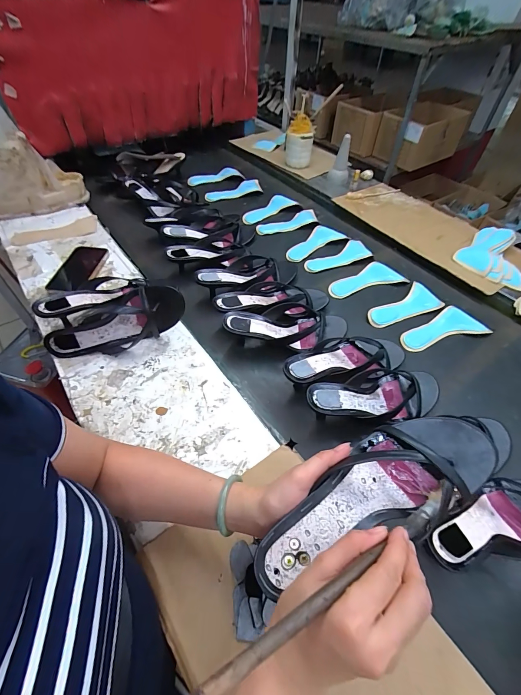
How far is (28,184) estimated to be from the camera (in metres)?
0.81

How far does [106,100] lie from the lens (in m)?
0.93

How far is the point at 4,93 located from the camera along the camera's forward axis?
2.606 ft

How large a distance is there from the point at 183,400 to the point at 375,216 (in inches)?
31.99

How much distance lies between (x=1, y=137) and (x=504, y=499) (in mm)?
1253

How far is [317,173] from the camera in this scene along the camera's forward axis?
1.16 meters

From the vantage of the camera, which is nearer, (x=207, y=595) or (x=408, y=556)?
(x=408, y=556)

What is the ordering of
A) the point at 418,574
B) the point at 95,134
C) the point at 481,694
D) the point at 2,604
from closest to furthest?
the point at 2,604, the point at 418,574, the point at 481,694, the point at 95,134

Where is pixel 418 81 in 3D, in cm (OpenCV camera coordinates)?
(91.1, -153.3, 180.5)

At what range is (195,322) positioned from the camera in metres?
0.66

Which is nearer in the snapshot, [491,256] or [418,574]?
[418,574]

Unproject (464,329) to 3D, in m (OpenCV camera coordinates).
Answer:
(0.442, -0.039, 0.678)

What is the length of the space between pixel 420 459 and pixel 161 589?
329mm

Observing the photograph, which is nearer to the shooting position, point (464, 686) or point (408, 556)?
point (408, 556)

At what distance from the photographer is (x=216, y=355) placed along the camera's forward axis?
0.60 m

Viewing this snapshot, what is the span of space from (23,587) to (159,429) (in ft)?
1.00

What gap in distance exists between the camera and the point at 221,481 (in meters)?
0.34

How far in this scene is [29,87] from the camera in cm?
80.1

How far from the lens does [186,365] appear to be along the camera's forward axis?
561mm

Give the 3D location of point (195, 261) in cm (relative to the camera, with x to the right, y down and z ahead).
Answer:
(-15.4, -20.2, 74.0)

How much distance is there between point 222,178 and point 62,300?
78.5 cm

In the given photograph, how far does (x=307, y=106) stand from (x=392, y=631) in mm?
1367

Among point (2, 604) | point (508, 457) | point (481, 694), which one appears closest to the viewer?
point (2, 604)
